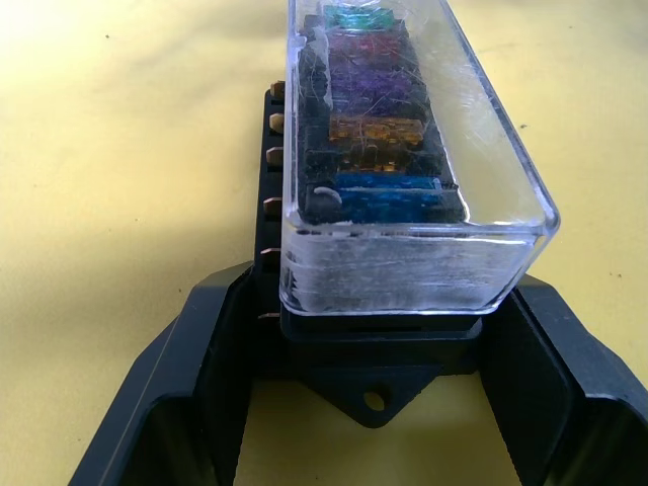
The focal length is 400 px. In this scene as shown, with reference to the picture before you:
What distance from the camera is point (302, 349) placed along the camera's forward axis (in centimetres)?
7.2

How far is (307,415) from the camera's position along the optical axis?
8.5 centimetres

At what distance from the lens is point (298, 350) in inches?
2.85

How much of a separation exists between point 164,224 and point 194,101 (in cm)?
5.9

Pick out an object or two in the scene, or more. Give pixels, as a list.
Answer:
- clear cover (476,133)

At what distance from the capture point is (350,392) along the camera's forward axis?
0.255 ft

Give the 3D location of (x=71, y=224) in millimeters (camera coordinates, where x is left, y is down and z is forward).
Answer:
(74, -5, 115)

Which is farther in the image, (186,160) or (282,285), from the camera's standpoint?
(186,160)

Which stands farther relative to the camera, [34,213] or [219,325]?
[34,213]

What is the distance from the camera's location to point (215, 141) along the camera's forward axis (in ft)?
0.445

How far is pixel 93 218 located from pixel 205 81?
0.240ft

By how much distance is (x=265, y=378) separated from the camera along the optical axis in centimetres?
8.3

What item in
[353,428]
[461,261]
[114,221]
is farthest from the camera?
[114,221]

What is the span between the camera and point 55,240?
112 millimetres

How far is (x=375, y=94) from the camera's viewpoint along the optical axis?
8.5 cm

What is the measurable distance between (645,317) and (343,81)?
9.6 cm

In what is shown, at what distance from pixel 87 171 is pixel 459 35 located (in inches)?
4.65

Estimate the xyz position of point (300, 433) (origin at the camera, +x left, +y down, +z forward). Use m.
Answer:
(0.005, 0.040, 0.083)
